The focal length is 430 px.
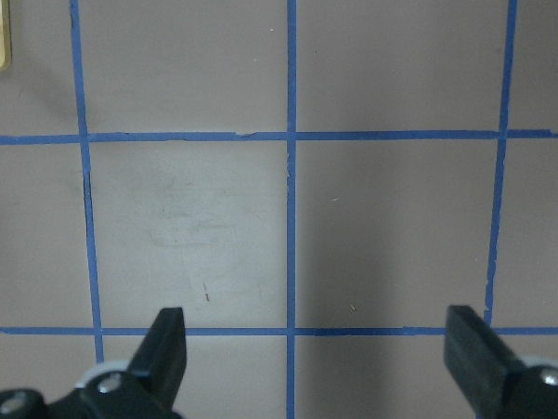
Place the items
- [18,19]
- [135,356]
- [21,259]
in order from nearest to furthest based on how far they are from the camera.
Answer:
[135,356] < [18,19] < [21,259]

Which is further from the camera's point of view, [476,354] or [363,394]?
[363,394]

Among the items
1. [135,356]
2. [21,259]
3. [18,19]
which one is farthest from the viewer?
[21,259]

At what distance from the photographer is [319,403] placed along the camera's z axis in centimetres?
54.8

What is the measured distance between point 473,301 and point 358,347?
14.9 cm

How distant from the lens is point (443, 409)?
0.545 meters

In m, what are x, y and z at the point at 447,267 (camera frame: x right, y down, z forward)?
(0.200, 0.068, 0.514)

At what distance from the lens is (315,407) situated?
21.61 inches

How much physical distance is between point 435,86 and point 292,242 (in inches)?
9.36

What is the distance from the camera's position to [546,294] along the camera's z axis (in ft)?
1.696

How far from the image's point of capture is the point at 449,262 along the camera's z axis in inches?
20.21

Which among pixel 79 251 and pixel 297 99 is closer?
pixel 297 99

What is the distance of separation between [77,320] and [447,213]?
1.524 feet

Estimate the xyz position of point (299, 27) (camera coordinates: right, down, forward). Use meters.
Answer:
(0.022, -0.199, 0.473)

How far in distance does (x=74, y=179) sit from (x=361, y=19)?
1.220ft

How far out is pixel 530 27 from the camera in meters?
0.467

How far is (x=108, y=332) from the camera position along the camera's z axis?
538mm

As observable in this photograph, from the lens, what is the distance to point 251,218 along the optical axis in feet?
1.675

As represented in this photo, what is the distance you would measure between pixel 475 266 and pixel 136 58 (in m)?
0.457

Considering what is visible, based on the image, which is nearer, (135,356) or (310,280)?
(135,356)

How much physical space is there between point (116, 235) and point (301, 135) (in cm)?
24.8

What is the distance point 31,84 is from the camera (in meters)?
0.490

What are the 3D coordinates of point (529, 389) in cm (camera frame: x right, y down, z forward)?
(5.5, 4.0, 9.5)
